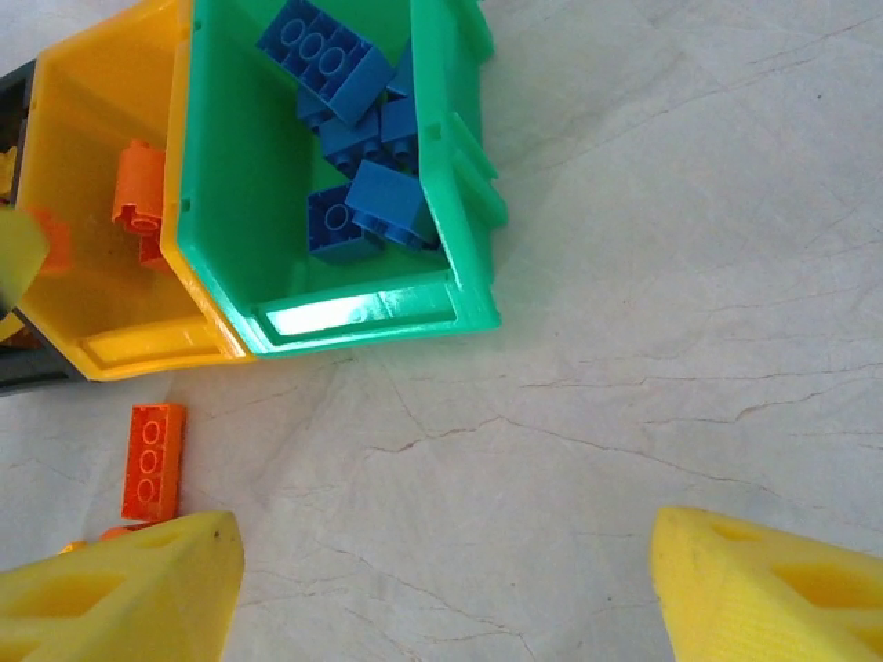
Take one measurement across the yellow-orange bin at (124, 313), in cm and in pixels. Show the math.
Actual span ≈ 18.2 cm
Opposite edges: (84, 31), (144, 373)
Span in the image = √((144 - 84)² + (373 - 31)²) = 347 px
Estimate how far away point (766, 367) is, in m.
0.195
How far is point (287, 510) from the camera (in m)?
0.272
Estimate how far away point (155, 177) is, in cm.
29.1
